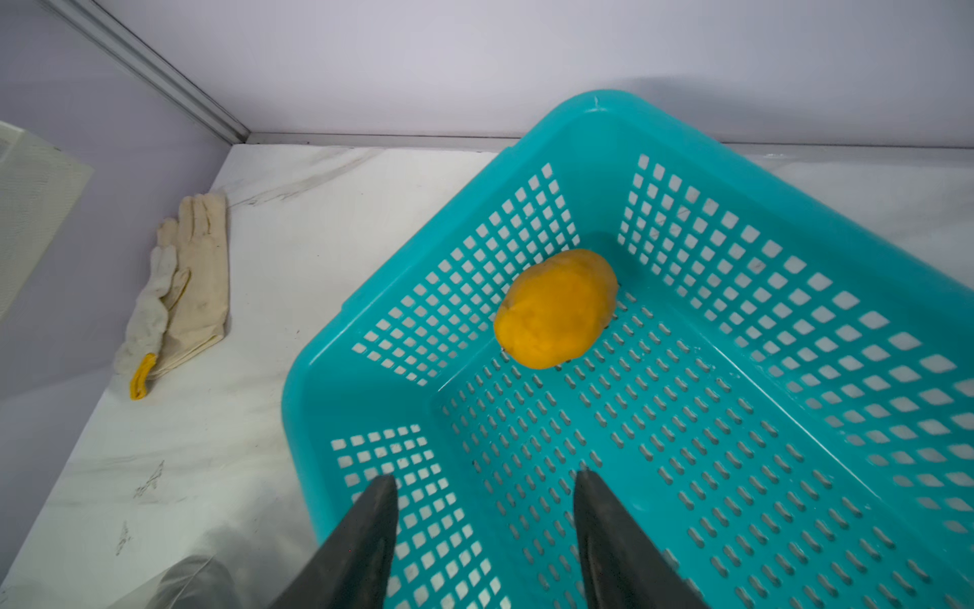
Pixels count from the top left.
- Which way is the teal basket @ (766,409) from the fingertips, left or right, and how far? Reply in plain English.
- The left-right offset of the teal basket with respect to the end effector is 17.2 centimetres to the right.
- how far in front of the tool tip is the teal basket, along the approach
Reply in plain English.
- The fingertips would come level with the teal basket after a forward move of 9.0 centimetres.
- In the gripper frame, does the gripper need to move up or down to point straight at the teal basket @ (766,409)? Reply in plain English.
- For pointing at the teal basket @ (766,409), the required vertical shift in the end effector's frame is down.
